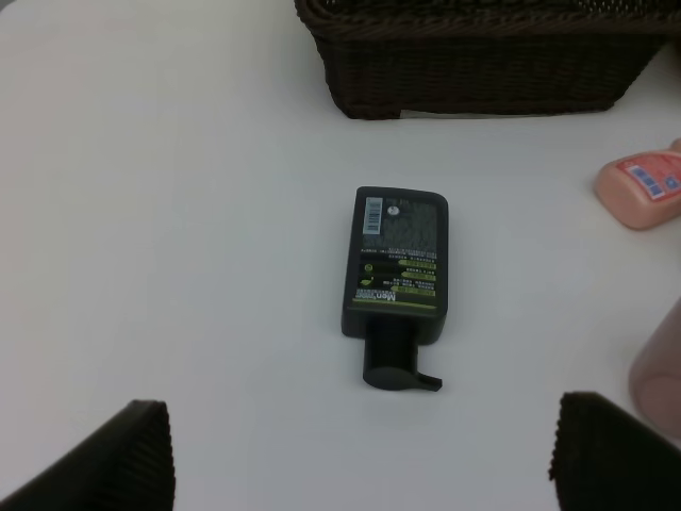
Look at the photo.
Question: quick q: the dark basket at (479, 64) farther from cam than the pump bottle at (396, 267)? (Y/N)
Answer: Y

Question: How far apart are the spot at (366, 147) and the pump bottle at (396, 267) in real space, point to point? [metres]
Answer: 0.143

Question: For this photo, is the spot at (206, 421) or the pink bottle at (644, 191) closer to the camera?
Answer: spot at (206, 421)

Question: I'd like the distance from the camera to the spot at (554, 345). [metres]
Answer: 0.414

Question: Would you say the spot at (216, 318) is behind the spot at (366, 147), depth-wise, from the camera's view? (Y/N)
Answer: N

Question: i need the depth for the spot at (263, 388)
[metres]
Answer: 0.390

Question: Next, the distance between the dark basket at (479, 64) and the pink bottle at (644, 191). [metres]
Answer: 0.146

